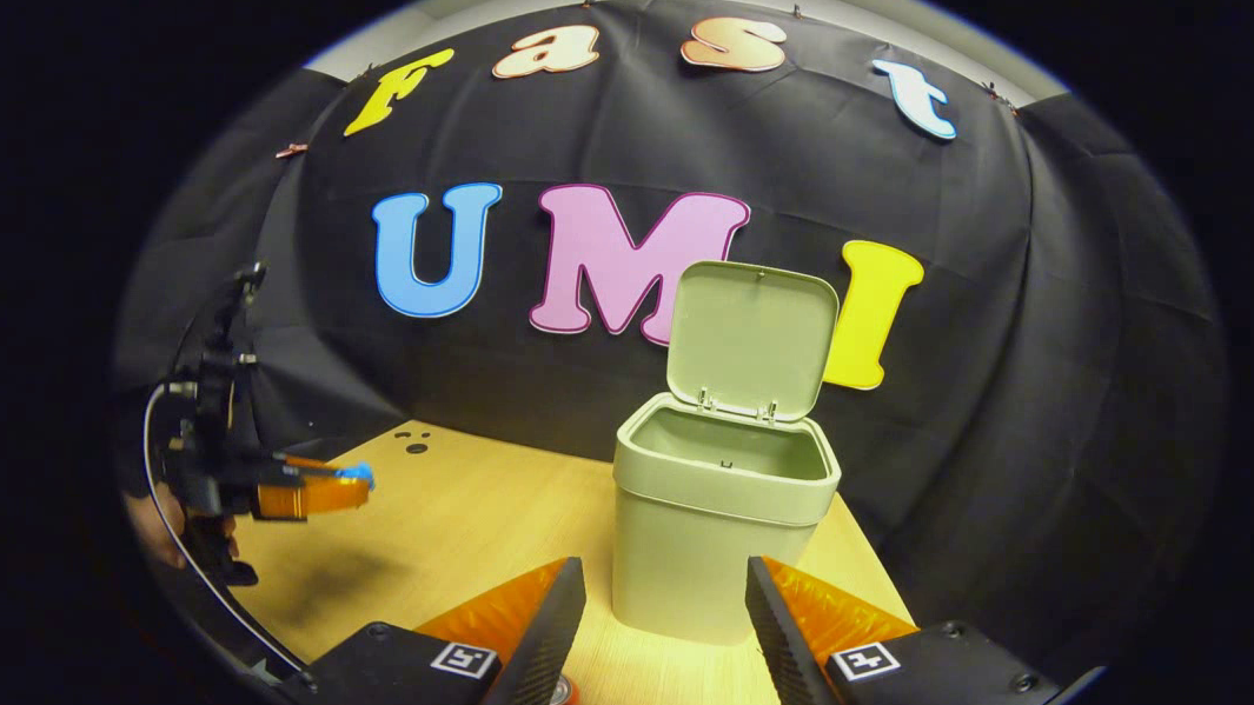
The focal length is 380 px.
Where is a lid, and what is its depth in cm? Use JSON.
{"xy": [752, 312], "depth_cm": 42.0}
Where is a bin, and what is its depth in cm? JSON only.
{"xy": [737, 403], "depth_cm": 46.9}
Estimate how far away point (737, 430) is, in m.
0.479
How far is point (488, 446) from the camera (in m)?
0.818
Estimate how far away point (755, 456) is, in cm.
49.5
